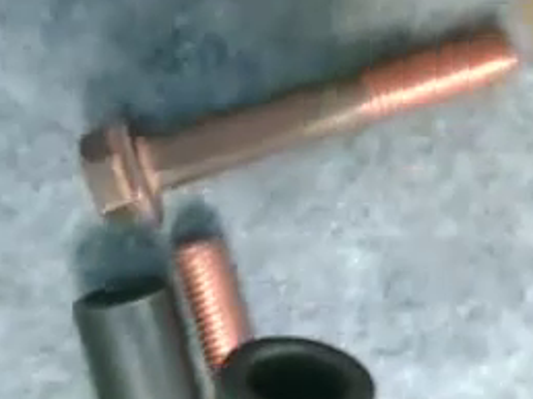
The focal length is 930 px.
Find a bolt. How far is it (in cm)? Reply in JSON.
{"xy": [131, 166], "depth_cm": 15.2}
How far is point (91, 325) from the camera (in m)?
0.160
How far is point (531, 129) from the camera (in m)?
0.167
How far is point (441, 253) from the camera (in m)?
0.173
